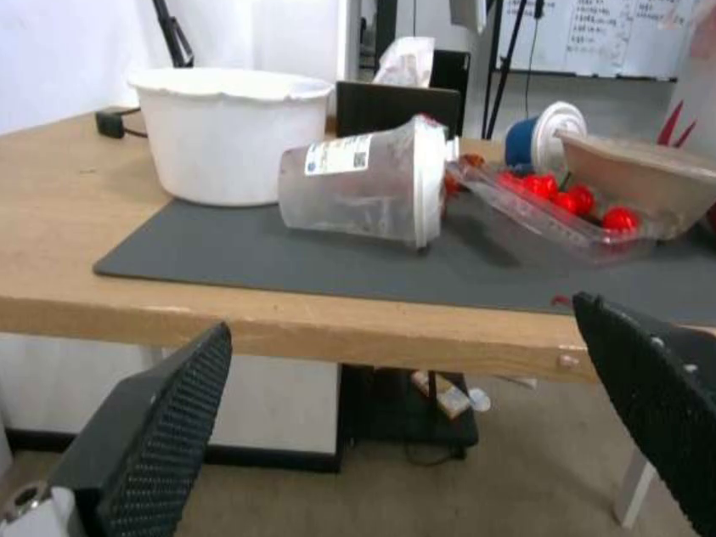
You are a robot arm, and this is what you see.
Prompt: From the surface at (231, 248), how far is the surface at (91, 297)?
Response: 10.7 centimetres

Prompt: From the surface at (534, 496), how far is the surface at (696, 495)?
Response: 122.0 centimetres

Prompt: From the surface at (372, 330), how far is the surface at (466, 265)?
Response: 12.6 centimetres

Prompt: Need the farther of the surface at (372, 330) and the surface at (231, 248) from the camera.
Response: the surface at (231, 248)

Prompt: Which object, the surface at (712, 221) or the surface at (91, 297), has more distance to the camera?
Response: the surface at (712, 221)

